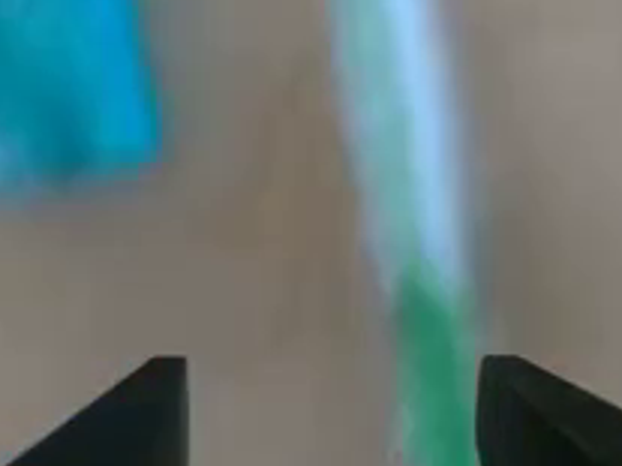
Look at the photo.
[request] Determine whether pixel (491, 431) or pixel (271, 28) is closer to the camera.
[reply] pixel (491, 431)
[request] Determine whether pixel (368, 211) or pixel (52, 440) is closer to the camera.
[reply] pixel (52, 440)
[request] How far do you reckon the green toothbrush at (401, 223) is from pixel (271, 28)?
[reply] 3.6 centimetres
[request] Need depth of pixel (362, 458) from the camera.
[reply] 15.6 centimetres
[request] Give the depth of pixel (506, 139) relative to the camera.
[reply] 15.0 centimetres
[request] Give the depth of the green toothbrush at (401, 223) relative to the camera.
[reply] 15.2 centimetres
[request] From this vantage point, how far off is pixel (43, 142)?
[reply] 13.7 centimetres
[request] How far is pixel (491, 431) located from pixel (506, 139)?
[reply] 5.9 centimetres
